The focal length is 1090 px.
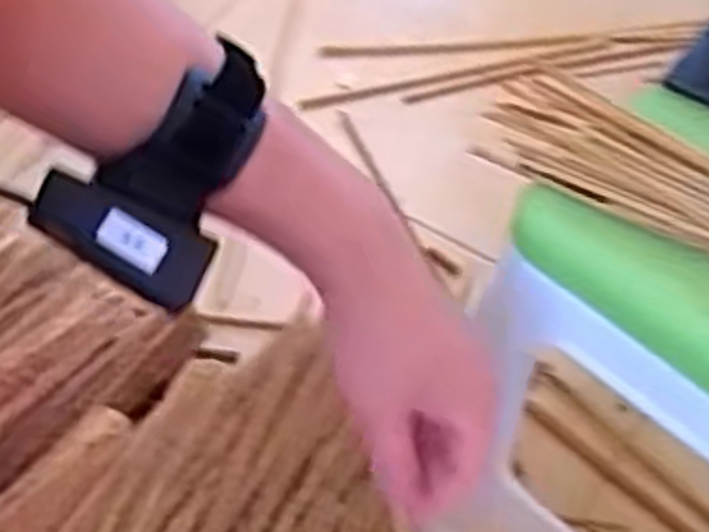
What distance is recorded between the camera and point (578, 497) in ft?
2.707

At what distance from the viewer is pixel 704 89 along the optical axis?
0.610 meters

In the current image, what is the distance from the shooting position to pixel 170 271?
41.4 centimetres

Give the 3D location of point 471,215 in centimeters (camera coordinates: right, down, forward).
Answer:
(11.3, -4.9, 104.0)

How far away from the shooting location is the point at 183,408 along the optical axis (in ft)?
2.648

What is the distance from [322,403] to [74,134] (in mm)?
392

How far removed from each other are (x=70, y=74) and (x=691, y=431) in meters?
0.325

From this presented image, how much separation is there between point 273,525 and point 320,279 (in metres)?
0.325

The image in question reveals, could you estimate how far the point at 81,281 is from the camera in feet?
2.940

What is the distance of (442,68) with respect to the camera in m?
1.146

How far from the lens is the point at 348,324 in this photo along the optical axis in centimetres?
46.0

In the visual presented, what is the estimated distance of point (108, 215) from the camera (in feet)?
1.327

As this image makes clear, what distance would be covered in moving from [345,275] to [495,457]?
27.2 centimetres

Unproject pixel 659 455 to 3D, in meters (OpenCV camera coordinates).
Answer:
(0.231, 0.144, 0.816)

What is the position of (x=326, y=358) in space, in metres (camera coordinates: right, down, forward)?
(-0.020, 0.068, 0.804)

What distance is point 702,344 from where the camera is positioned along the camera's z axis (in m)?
0.504

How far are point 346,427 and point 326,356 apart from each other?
0.252 feet

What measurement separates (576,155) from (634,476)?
34.7 centimetres
